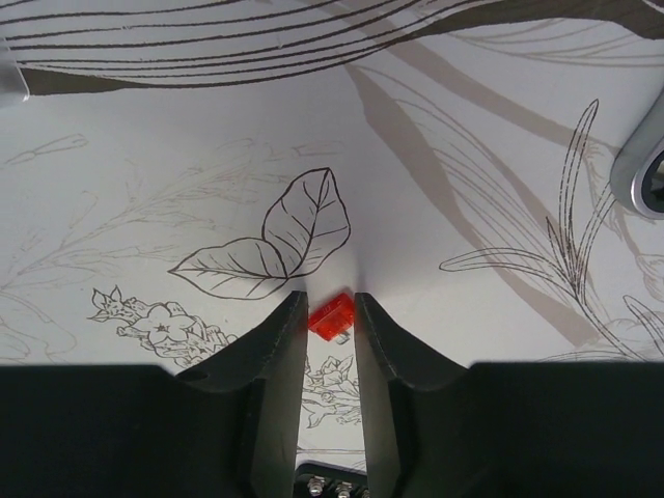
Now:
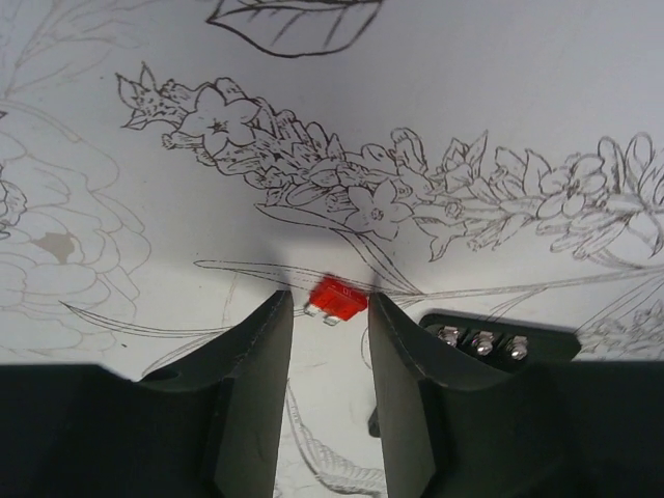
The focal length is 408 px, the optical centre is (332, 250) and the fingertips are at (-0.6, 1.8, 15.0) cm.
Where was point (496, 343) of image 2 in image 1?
[353, 493]
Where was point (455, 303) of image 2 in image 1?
[325, 457]
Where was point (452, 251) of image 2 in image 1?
[325, 423]
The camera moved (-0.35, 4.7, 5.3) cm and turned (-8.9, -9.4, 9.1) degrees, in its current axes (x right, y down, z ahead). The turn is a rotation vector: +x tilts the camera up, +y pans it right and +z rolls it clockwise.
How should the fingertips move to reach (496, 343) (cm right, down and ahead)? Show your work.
In image 1: (353, 493)
Lens distortion: small
Without the rotation = (353, 493) rotated by (8.9, 9.4, -9.1) degrees = (449, 408)
Shift in y = 408 - 343 = 65 px
Pixels from centre = 408 - 250 = 158 px
Depth = (focal length × move down - pixels from centre × move ahead) / shift = (408 × 4.7 - 158 × 5.3) / 65 = (1917.6 - 837.4) / 65 = 1080.2 / 65 = 16.6 cm
Right of the camera = (x - centre x) × depth / focal length = (496 - 332) × 16.6 / 408 = 6.7 cm
Down from the camera = (y - centre y) × depth / focal length = (343 - 250) × 16.6 / 408 = 3.8 cm
From the fingertips = (right, down, depth) - fingertips = (6.7, 3.8, 16.6) - (-0.6, 1.8, 15.0) = (7.3, 2.0, 1.6) cm
Would the fingertips close on that exact spot? no
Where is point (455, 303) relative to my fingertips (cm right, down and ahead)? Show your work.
In image 1: (325, 457)
Lens distortion: small
Without the rotation = (325, 457) rotated by (8.9, 9.4, -9.1) degrees = (417, 379)
Shift in y = 379 - 303 = 76 px
Pixels from centre = 379 - 250 = 129 px
Depth = (focal length × move down - pixels from centre × move ahead) / shift = (408 × 4.7 - 129 × 5.3) / 76 = (1917.6 - 683.7) / 76 = 1233.9 / 76 = 16.2 cm
Right of the camera = (x - centre x) × depth / focal length = (455 - 332) × 16.2 / 408 = 4.9 cm
Down from the camera = (y - centre y) × depth / focal length = (303 - 250) × 16.2 / 408 = 2.1 cm
From the fingertips = (right, down, depth) - fingertips = (4.9, 2.1, 16.2) - (-0.6, 1.8, 15.0) = (5.5, 0.3, 1.2) cm
Would the fingertips close on that exact spot? no
